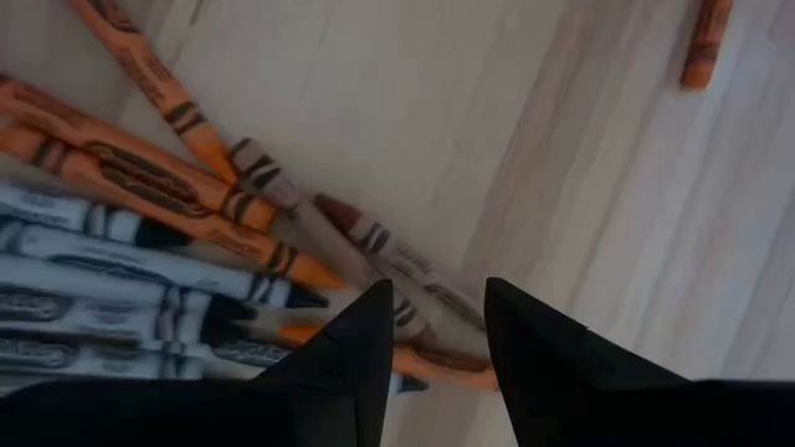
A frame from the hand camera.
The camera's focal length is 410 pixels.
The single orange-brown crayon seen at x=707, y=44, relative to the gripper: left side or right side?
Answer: right
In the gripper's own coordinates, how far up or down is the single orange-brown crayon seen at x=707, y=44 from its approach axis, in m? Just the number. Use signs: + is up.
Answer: 0.067
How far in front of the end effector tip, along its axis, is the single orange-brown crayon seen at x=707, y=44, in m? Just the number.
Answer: 0.070
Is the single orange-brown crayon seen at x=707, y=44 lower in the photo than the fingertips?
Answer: no
